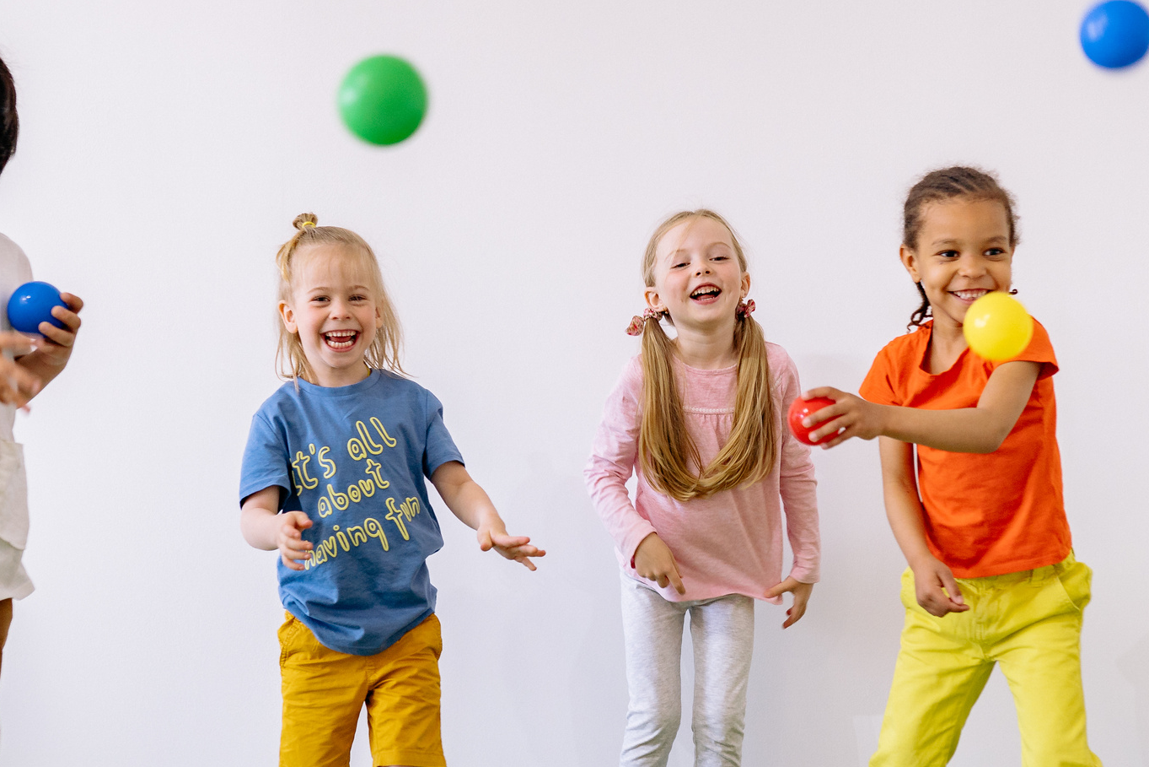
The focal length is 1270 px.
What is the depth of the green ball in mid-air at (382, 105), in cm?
255.9
